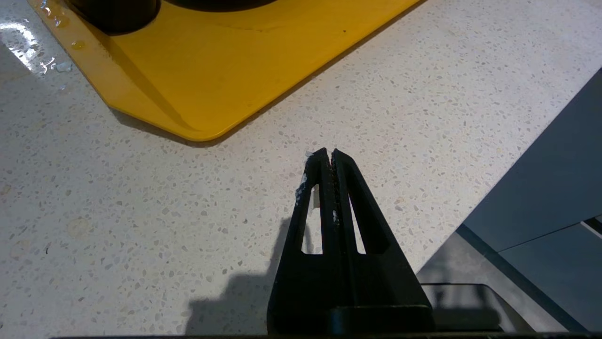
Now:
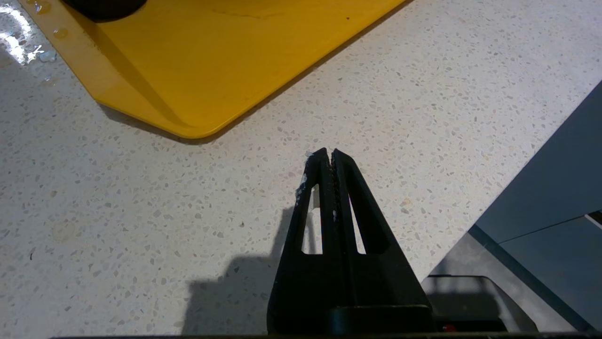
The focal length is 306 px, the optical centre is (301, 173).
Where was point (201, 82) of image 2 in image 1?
[207, 89]
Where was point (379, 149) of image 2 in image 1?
[374, 151]
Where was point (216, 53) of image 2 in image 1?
[221, 63]
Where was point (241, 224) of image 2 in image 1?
[245, 220]
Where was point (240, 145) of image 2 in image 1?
[244, 147]
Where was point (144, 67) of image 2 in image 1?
[153, 76]
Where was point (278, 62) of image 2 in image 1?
[279, 71]
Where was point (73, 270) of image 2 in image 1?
[86, 263]
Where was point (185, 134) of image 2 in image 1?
[192, 137]
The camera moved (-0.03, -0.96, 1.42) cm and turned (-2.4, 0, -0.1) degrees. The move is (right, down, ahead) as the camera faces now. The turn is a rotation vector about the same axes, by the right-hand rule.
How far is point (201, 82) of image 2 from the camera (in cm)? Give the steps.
In image 1: (207, 89)
Lens distortion: small
With the camera's turn undone = (207, 89) rotated by (2.4, 0, 0.1) degrees = (206, 75)
Parallax in y = 75 − 82 = -7 px, too small to triangulate
Depth by eye ≈ 25.7 cm
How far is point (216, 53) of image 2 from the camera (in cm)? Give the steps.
In image 1: (221, 63)
Lens distortion: small
With the camera's turn undone = (221, 63) rotated by (2.4, 0, 0.1) degrees = (220, 48)
Parallax in y = 48 − 53 = -5 px, too small to triangulate
Depth by eye ≈ 27.0 cm
